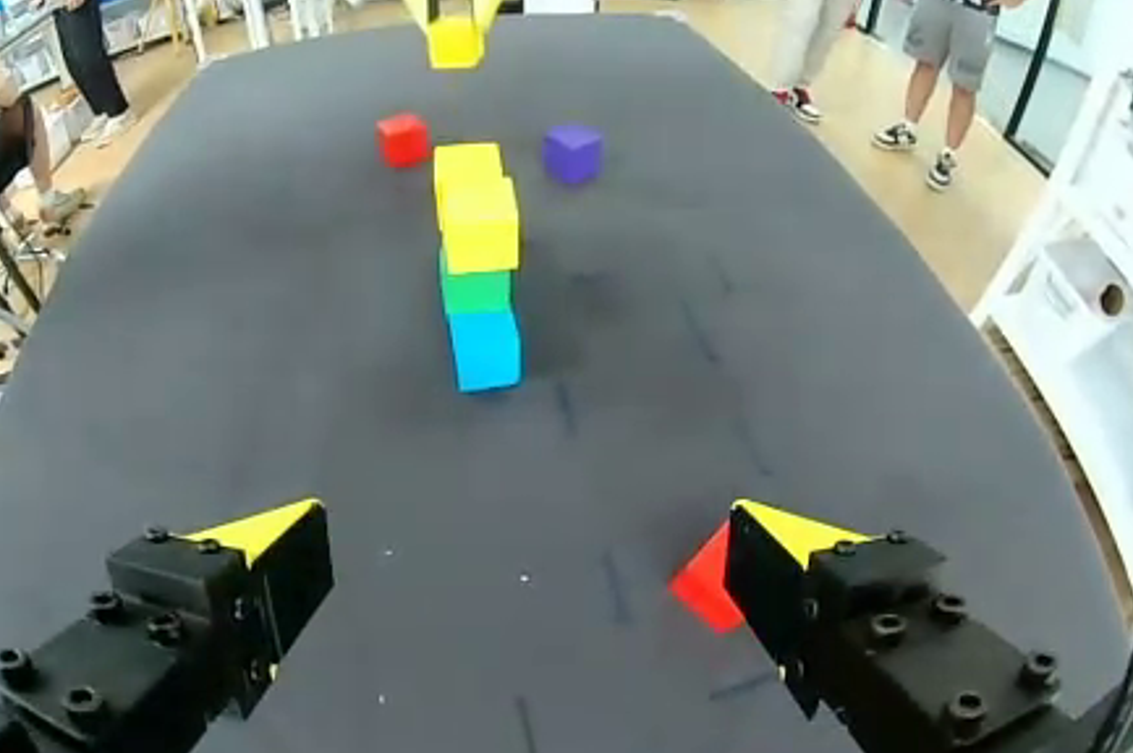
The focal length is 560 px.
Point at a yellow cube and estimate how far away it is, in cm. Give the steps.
Location: (482, 210)
Opposite edges: (477, 183), (483, 269)
Span in the image = √((483 − 477)² + (269 − 183)²) = 86 px
Actual span ≈ 3.6 cm
Distance = focal length × actual span ÷ span in the image = 560 × 3.6 ÷ 86 = 23.4 cm
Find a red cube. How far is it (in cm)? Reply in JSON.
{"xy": [406, 145], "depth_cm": 39.6}
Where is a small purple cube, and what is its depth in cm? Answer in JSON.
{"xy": [574, 150], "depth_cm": 37.4}
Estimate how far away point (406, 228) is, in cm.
35.3
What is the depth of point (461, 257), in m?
0.23
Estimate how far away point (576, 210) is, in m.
0.37
